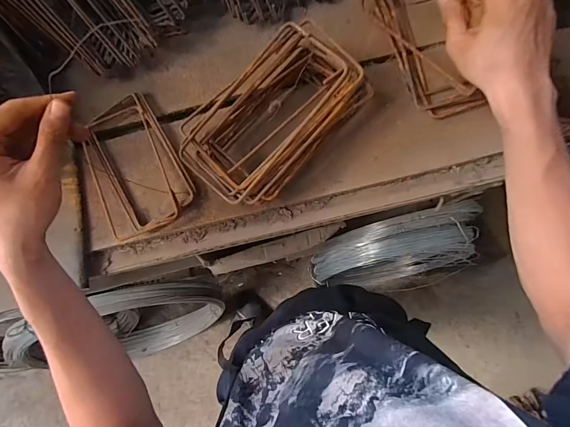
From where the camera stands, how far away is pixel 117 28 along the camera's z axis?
447 mm

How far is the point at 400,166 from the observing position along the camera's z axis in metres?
0.462

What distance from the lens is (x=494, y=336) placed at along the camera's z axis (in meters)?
1.322

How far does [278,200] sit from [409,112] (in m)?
0.212

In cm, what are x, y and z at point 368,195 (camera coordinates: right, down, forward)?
(11.4, -2.3, 47.4)

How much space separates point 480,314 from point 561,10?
3.804 ft

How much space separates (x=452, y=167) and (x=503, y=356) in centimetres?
120.3

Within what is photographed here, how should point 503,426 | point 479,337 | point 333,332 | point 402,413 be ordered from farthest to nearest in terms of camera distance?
point 479,337, point 333,332, point 402,413, point 503,426

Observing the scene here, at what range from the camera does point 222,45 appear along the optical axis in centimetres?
52.2

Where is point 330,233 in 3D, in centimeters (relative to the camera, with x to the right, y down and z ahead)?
(8.1, 3.8, 61.7)

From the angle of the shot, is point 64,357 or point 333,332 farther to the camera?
point 333,332

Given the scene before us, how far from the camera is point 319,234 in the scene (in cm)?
61.6

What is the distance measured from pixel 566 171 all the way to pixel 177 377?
4.958 ft

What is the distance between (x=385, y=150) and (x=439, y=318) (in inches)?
46.44

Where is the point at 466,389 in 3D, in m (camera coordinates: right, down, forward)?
(0.133, 0.131, 0.250)

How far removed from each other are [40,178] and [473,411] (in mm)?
362

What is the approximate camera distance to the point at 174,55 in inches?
20.52

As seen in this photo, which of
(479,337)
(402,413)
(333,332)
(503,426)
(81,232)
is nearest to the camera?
(503,426)

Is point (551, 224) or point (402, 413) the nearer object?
point (402, 413)

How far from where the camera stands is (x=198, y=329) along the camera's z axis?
1428mm

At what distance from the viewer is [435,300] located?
55.19 inches

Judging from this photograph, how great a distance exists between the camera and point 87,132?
1.585 feet
